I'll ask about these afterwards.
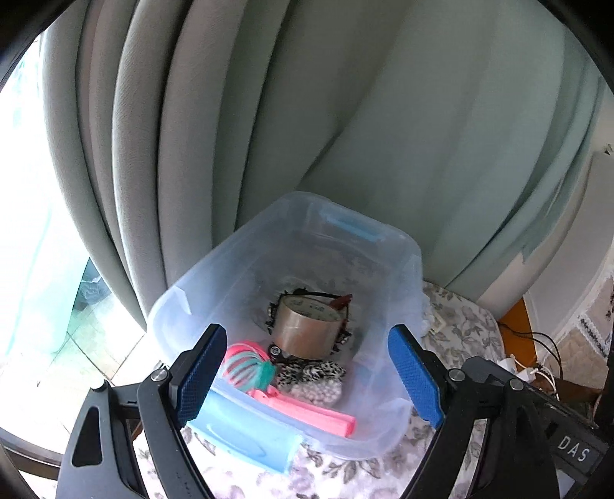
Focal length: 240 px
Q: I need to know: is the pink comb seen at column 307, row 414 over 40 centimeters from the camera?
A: No.
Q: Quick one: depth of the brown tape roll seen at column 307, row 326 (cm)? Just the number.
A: 27.5
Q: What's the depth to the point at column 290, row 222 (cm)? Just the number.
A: 34.8
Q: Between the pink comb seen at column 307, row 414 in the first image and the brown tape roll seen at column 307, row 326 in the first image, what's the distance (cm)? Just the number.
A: 11.5
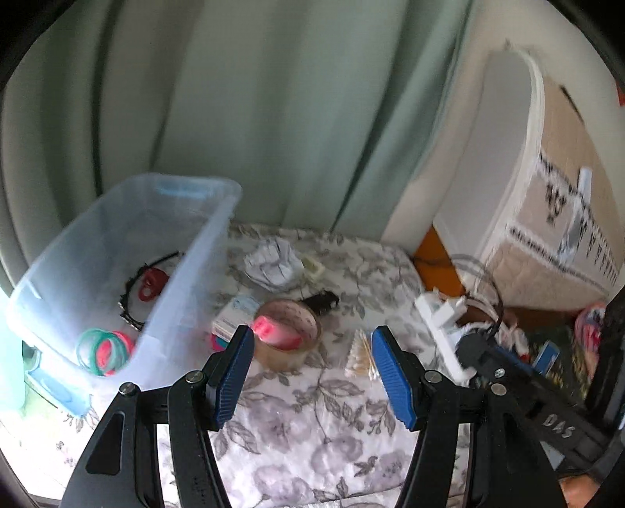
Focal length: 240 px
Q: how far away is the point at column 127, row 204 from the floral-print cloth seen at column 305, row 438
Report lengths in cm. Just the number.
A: 41.0
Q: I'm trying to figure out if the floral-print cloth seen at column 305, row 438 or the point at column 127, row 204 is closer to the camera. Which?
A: floral-print cloth seen at column 305, row 438
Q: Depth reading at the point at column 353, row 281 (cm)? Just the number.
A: 44.6
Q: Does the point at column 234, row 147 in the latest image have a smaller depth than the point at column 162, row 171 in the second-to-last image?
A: No.
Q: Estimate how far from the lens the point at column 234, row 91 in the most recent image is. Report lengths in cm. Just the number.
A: 27.9
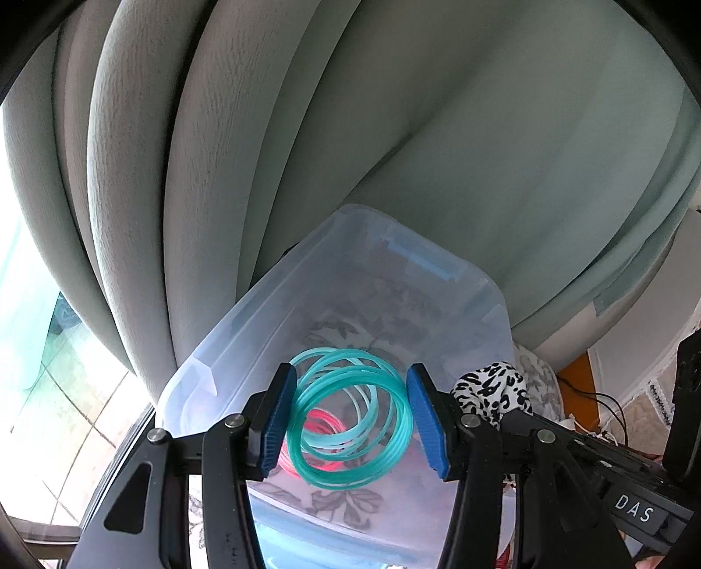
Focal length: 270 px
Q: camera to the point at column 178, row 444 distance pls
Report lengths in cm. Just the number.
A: 6.7
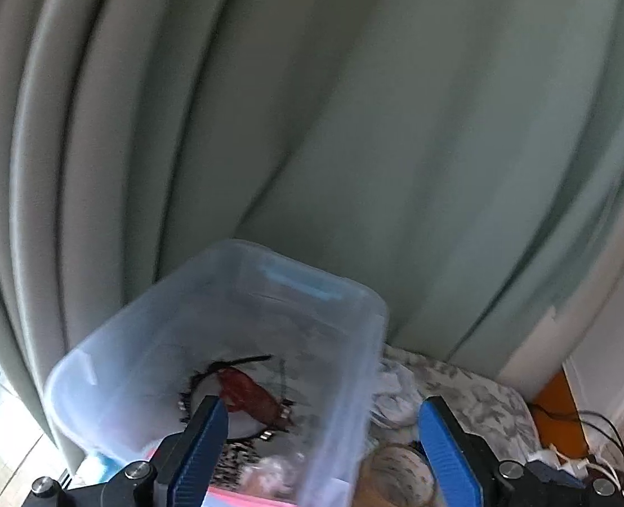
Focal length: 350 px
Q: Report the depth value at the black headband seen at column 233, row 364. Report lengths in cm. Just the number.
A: 42.3
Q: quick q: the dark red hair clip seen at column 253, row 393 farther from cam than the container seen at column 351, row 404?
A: Yes.
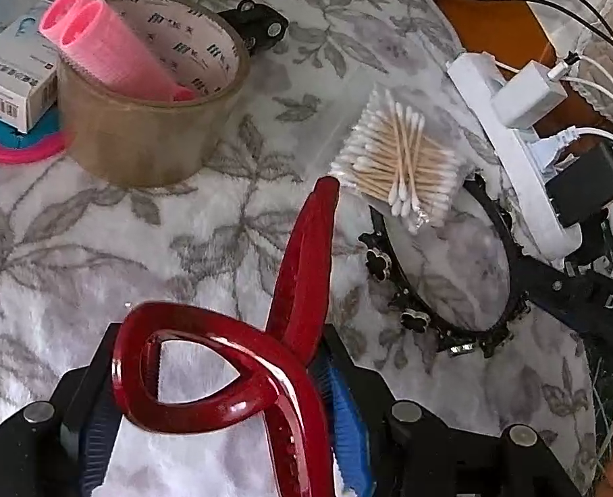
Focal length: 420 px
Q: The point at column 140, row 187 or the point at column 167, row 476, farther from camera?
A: point at column 140, row 187
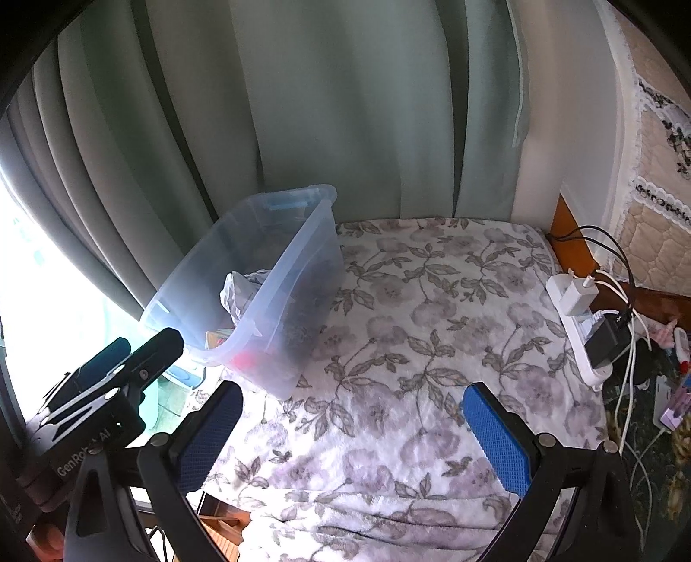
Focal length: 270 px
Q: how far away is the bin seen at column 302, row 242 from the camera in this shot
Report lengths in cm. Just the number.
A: 29.2
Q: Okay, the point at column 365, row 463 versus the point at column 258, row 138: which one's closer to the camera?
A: point at column 365, row 463
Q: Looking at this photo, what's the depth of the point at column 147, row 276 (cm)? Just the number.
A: 32.2
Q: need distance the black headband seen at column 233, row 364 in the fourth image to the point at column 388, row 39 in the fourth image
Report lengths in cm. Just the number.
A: 44.3
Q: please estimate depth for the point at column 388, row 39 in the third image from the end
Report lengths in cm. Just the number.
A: 34.2
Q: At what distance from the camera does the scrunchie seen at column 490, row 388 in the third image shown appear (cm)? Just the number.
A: 12.7
